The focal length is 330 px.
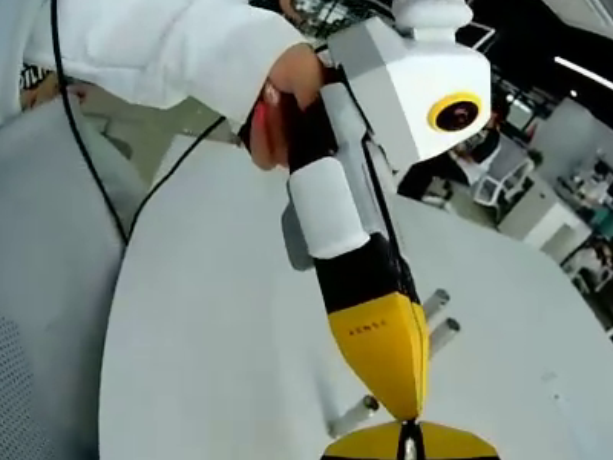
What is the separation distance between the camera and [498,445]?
0.834 ft

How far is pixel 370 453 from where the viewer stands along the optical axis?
7.7 cm

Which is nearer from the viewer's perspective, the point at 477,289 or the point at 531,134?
the point at 477,289

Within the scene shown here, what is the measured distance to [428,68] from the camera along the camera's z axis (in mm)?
116

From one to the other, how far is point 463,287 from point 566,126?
5575 millimetres

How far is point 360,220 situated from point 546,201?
361.6cm

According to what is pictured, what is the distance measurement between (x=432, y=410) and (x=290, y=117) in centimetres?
29.9

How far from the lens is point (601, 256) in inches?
115.68

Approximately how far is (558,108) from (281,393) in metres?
6.025

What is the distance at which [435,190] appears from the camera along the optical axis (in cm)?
255.1

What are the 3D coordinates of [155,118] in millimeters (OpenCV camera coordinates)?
(-1120, -807, 2059)

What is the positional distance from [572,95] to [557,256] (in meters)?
3.179

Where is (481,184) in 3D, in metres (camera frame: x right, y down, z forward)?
(1.359, -0.399, 2.290)

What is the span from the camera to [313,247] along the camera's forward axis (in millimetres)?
107

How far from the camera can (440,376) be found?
0.317 metres

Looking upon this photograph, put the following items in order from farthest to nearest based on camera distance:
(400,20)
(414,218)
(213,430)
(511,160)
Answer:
1. (511,160)
2. (414,218)
3. (213,430)
4. (400,20)

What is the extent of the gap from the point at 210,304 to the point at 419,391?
0.236 m

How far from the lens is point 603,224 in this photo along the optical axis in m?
2.610

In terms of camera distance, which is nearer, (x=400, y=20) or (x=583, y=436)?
(x=400, y=20)

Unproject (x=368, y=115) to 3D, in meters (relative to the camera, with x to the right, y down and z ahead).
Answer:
(0.025, -0.051, 0.136)

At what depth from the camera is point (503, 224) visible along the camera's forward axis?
3.187 meters

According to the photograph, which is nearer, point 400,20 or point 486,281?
point 400,20

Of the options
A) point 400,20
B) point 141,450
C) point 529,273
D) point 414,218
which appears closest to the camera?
point 400,20
